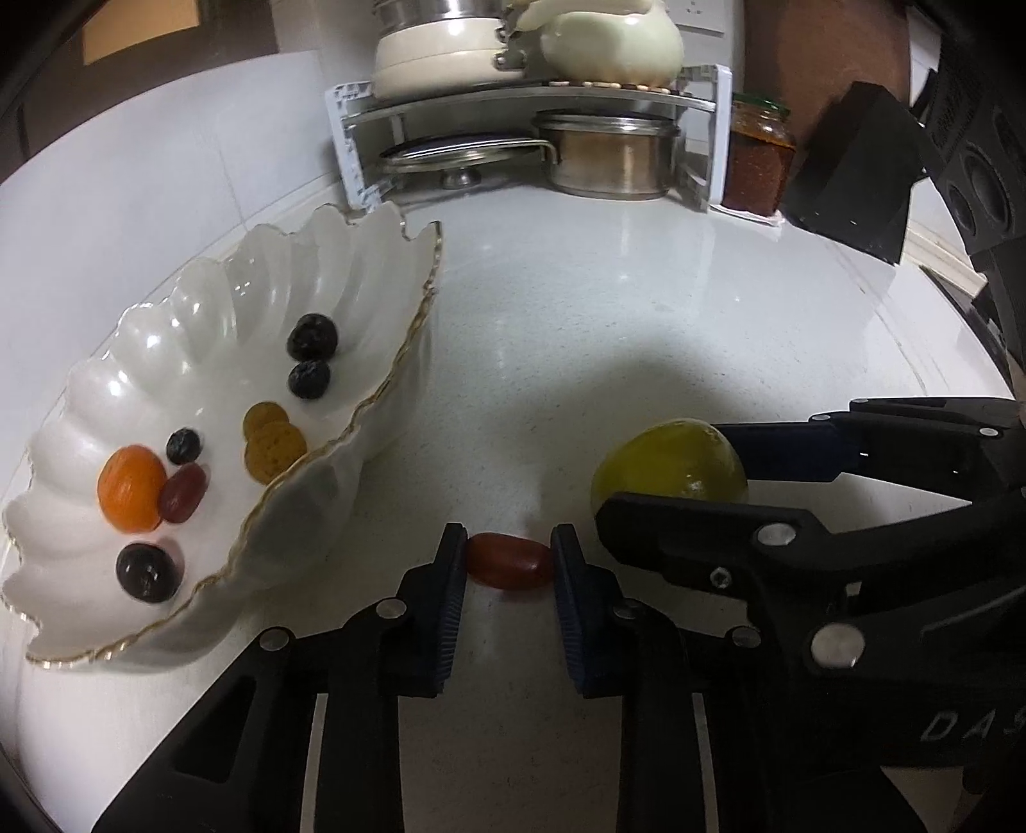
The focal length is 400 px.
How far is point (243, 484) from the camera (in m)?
0.15
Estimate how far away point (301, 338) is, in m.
0.18
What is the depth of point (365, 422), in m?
0.10
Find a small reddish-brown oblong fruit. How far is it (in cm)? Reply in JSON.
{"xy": [504, 562], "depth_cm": 11.6}
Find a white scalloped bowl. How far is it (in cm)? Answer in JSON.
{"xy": [193, 357], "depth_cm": 20.7}
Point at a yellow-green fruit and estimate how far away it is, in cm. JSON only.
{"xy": [681, 458], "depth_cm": 9.5}
